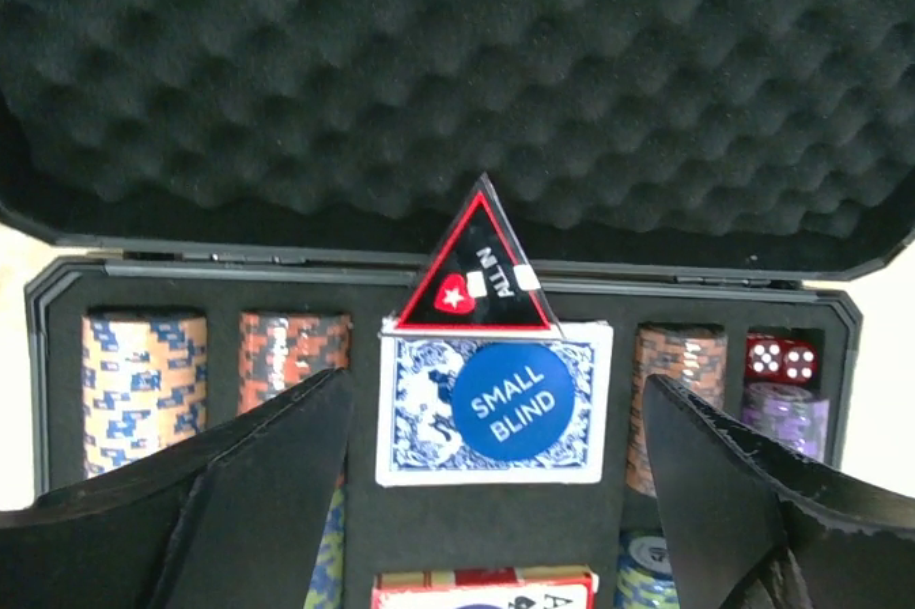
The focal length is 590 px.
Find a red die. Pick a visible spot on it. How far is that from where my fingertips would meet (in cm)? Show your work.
Where the fingertips would meet: pixel (496, 382), depth ≈ 14.8 cm
Red die: pixel (779, 358), depth ≈ 26.4 cm
Ahead = object depth - fingertip depth = 26.4 - 14.8 = 11.6 cm
Right of the fingertips ≈ 12.2 cm
Down from the fingertips ≈ 0.8 cm
Total distance = sqrt(ahead^2 + right^2 + down^2) = sqrt(11.6^2 + 12.2^2 + 0.8^2) = 16.9 cm
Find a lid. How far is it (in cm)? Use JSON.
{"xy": [728, 116], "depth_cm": 20.5}
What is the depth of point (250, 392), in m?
0.207
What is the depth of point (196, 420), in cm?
21.3
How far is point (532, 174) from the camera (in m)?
0.215
